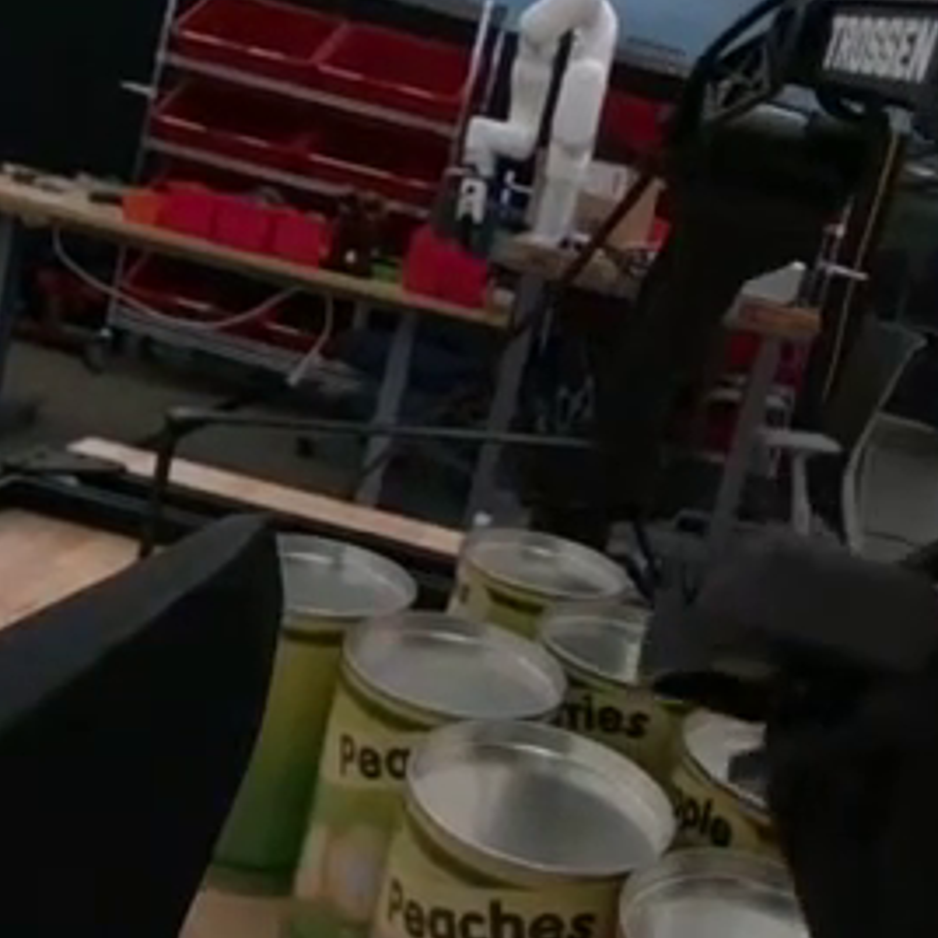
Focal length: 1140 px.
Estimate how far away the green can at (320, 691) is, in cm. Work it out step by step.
Real size ≈ 11.3 cm
Endpoints: (280, 890), (350, 547)
Size in the image = √((350 − 280)² + (890 − 547)²) = 350 px
Distance from the camera = focal length × real size / size in the image = 1140 × 11.3 / 350 = 36.8 cm
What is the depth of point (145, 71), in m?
4.42
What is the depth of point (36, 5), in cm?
436.5
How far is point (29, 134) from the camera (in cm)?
430.1
